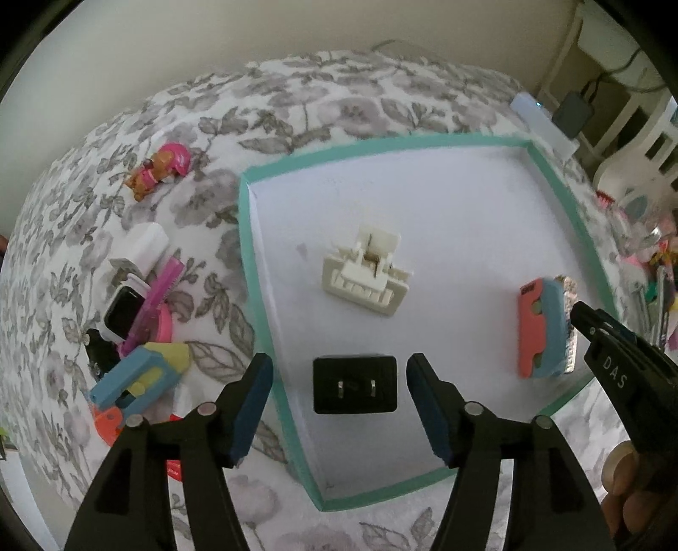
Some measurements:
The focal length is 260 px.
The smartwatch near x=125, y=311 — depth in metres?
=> It's about 0.144 m away.
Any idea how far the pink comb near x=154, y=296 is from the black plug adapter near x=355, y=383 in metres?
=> Looks like 0.145 m.
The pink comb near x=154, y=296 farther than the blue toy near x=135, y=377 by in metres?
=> Approximately 0.022 m.
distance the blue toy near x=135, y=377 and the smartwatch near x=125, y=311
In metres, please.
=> Roughly 0.051 m.
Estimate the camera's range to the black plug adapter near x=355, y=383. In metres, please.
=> Maybe 0.108 m.
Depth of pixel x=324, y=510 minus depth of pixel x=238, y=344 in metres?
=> My estimate is -0.060 m.
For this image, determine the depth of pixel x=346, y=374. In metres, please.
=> 0.110 m.
